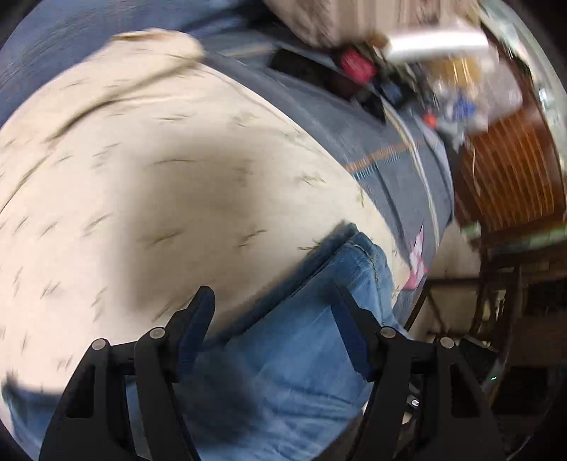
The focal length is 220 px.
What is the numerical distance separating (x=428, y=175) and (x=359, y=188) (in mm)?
178

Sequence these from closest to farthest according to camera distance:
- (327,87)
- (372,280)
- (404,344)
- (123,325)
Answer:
(404,344) → (123,325) → (372,280) → (327,87)

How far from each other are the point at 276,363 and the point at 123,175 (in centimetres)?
16.9

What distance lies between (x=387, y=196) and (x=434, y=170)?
0.17 m

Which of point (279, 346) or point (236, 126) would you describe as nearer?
point (279, 346)

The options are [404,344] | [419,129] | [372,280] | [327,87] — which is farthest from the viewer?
[419,129]

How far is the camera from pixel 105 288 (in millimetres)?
114

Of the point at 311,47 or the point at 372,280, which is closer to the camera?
the point at 372,280

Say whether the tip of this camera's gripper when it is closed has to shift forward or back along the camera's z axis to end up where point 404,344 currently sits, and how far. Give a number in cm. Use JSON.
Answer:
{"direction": "back", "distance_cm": 6.4}

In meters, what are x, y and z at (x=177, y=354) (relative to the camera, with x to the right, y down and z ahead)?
(-0.036, 0.045, 0.066)

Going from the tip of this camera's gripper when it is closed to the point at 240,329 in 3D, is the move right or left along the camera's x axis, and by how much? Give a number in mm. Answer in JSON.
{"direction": "left", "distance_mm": 23}

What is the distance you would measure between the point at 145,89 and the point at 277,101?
0.13 meters

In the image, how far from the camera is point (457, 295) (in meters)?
0.76

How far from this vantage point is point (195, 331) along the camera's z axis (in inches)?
3.39

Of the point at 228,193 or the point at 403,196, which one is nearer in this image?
the point at 228,193

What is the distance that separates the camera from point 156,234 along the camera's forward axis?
0.13 meters

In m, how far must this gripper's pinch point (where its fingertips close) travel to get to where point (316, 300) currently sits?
0.03

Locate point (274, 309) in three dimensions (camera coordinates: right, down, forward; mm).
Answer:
(-1, 52, 139)

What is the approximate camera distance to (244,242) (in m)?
0.15

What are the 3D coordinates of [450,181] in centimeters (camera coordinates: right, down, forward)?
(32.2, -9.4, 29.6)

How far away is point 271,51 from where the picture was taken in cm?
21.1

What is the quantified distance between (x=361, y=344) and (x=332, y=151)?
0.17 metres

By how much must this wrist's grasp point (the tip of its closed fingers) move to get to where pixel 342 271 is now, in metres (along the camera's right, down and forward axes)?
(0.048, -0.007, 0.018)

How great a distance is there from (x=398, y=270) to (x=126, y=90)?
0.34 metres

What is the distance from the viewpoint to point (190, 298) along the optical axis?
131 millimetres

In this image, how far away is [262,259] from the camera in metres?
0.15

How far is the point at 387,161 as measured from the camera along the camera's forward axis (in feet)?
0.76
